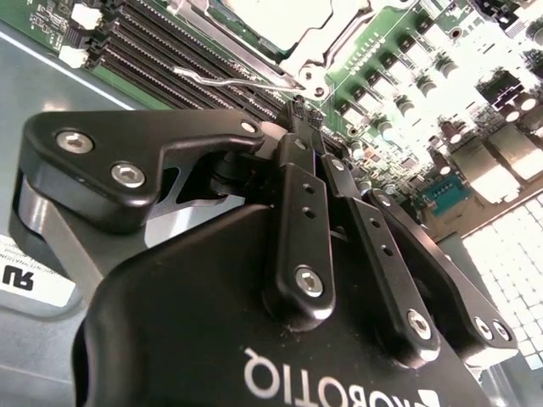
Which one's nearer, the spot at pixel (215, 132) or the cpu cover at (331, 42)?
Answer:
The spot at pixel (215, 132).
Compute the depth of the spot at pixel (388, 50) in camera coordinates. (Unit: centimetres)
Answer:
16.1 centimetres.
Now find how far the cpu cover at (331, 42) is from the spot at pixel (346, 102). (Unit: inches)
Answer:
1.4 inches.
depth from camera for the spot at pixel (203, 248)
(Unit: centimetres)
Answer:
7.4 centimetres.
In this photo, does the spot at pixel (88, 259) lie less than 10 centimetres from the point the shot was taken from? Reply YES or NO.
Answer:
YES.
